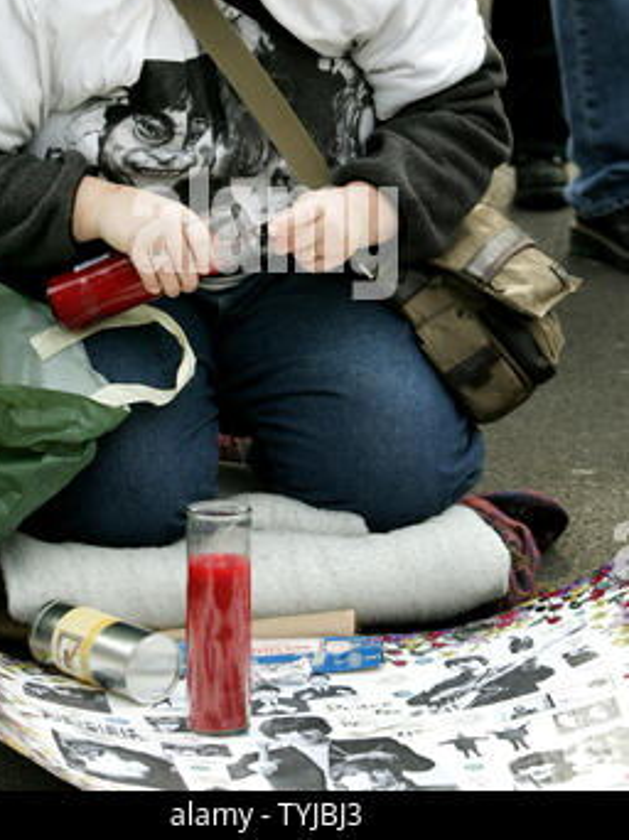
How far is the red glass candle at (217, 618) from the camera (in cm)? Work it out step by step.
Opposite edges: (219, 500), (217, 735)
Physical size ≈ 24.5 cm
Size in the image = √((219 - 217)² + (735 - 500)²) = 235 px
Focal length ≈ 3930 px
Depth = focal length × physical size / size in the image = 3930 × 24.5 / 235 = 409.7 cm
